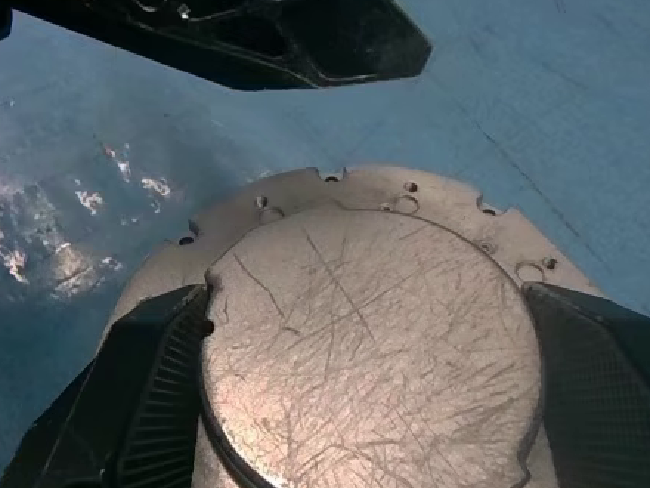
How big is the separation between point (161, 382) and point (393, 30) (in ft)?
0.19

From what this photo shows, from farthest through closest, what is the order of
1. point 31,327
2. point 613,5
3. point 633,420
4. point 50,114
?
point 613,5
point 50,114
point 31,327
point 633,420

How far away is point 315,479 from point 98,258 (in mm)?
99

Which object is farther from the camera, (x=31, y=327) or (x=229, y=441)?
(x=31, y=327)

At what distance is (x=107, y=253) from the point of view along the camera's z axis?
0.508 feet

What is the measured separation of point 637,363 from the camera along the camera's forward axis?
0.07 meters

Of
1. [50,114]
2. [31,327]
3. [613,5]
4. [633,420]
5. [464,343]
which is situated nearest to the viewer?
[633,420]

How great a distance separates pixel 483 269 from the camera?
0.331 ft

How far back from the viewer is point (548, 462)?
8.8 centimetres

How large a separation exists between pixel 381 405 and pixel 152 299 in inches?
1.56

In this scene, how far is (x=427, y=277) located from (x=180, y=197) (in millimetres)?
92

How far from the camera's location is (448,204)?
4.65 inches

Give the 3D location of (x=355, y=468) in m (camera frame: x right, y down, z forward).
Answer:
(0.004, 0.031, 0.081)

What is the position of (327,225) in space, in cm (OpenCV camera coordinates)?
(0.0, -0.3, 10.7)

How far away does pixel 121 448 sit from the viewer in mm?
63

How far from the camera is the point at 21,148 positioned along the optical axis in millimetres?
173

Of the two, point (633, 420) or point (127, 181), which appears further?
point (127, 181)

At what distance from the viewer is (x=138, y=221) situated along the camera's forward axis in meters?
0.16

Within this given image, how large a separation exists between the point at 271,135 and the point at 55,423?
0.432 feet

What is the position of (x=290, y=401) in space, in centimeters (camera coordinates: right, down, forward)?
(-0.5, 2.3, 8.7)

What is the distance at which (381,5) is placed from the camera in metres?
0.08

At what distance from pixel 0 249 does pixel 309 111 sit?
101mm

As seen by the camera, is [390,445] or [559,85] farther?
[559,85]
